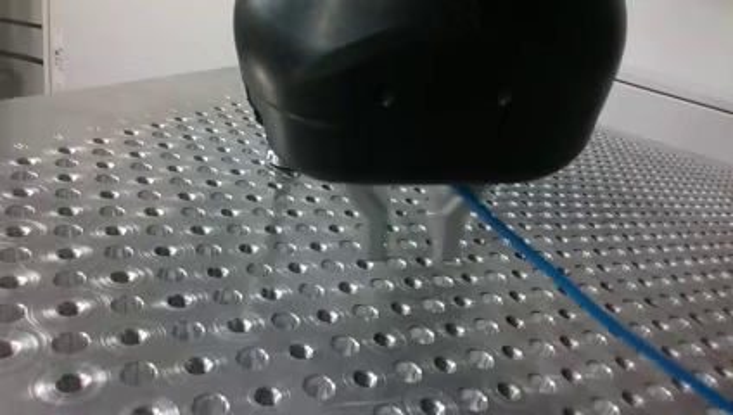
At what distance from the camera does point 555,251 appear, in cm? 26.3 cm
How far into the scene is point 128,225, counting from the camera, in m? 0.187 m
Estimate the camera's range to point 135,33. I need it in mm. 1331 mm
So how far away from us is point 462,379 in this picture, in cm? 15.7 cm
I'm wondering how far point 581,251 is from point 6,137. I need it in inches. 10.8 in
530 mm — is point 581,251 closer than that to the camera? yes
